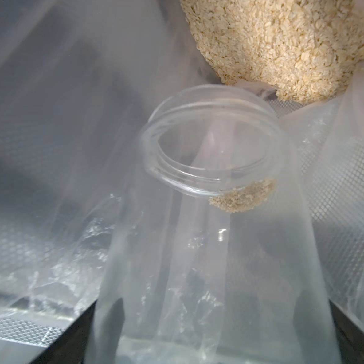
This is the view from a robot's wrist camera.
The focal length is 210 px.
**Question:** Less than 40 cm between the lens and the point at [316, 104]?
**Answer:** Yes

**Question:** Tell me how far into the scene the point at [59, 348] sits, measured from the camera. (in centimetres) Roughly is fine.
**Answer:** 7 cm

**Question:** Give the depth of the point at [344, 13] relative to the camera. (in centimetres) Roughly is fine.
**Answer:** 14 cm

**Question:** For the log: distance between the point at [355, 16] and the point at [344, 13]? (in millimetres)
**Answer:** 7 mm

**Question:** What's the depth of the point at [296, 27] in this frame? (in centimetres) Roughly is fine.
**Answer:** 16 cm

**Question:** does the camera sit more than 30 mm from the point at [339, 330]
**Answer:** Yes

